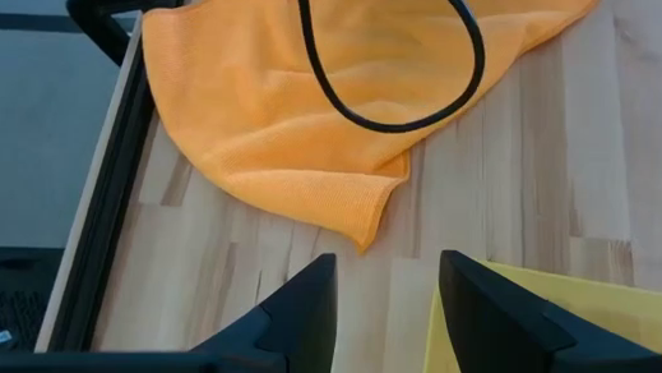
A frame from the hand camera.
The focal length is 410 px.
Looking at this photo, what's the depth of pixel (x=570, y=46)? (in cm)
34.8 centimetres.

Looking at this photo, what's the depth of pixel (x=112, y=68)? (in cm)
146.9 centimetres.

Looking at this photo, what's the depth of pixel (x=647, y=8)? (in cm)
34.9 centimetres.

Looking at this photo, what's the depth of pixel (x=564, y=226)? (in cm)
30.2 centimetres.

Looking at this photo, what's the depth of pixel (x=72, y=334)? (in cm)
31.2 centimetres.

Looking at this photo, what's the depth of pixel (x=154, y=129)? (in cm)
37.7 centimetres.

